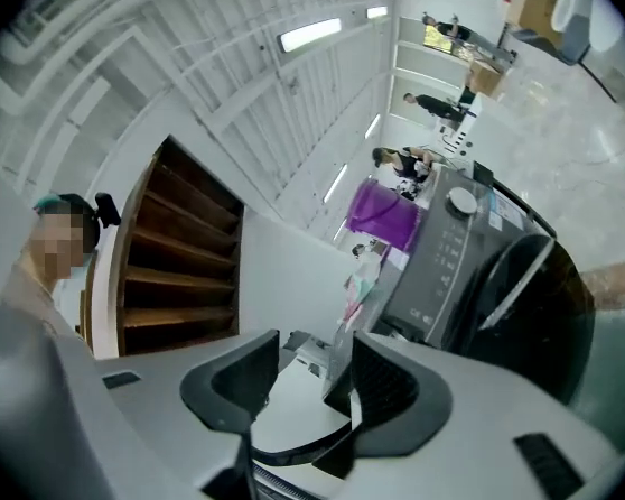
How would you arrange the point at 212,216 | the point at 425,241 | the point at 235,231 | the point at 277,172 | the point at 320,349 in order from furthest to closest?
the point at 277,172
the point at 235,231
the point at 212,216
the point at 320,349
the point at 425,241

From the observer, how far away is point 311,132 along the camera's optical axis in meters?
2.639

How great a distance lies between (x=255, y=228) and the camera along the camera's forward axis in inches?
80.67

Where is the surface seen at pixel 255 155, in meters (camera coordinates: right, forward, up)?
(-0.719, 1.940, 1.199)

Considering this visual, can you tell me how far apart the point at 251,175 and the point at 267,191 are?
0.725 m

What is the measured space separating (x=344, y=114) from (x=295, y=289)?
366.7 centimetres

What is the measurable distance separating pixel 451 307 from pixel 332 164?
4230 mm

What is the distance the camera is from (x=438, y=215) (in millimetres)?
291

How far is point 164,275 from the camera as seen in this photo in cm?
100.5

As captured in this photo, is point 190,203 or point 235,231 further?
point 235,231

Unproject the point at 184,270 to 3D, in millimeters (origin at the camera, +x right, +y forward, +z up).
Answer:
(-1086, 1240, -173)

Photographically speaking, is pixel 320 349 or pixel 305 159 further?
pixel 305 159

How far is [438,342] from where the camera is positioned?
0.235 m

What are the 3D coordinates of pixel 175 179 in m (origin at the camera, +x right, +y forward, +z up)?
(-1.090, 1.084, 0.557)

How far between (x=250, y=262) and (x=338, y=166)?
3.554 metres

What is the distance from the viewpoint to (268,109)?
66.12 inches

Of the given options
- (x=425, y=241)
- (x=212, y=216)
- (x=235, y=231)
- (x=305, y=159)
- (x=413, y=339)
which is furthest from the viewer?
(x=305, y=159)

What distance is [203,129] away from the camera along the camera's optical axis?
1048 millimetres

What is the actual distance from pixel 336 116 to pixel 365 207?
12.058ft

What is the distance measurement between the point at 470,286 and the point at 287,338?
1725mm

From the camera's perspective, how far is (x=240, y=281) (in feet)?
6.031

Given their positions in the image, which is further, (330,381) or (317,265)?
(317,265)

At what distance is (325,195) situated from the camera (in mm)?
3914
